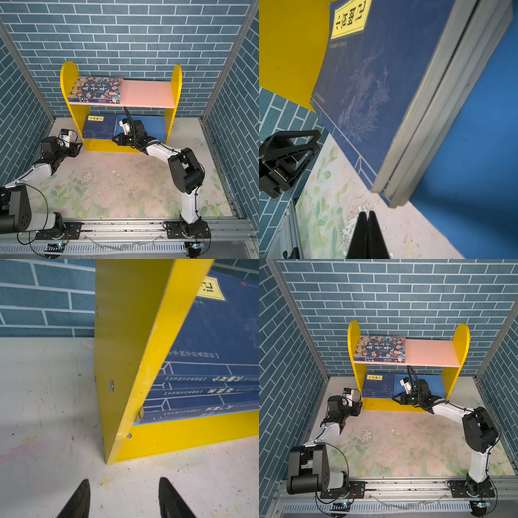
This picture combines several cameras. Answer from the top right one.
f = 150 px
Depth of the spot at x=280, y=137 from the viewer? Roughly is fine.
About 226 millimetres.
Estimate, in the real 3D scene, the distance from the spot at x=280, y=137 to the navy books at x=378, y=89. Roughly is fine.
Somewhere around 226 millimetres.
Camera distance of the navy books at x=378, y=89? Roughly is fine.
About 96 millimetres from the camera.
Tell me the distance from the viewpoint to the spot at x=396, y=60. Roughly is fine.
About 89 millimetres from the camera.
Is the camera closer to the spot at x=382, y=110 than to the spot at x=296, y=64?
Yes
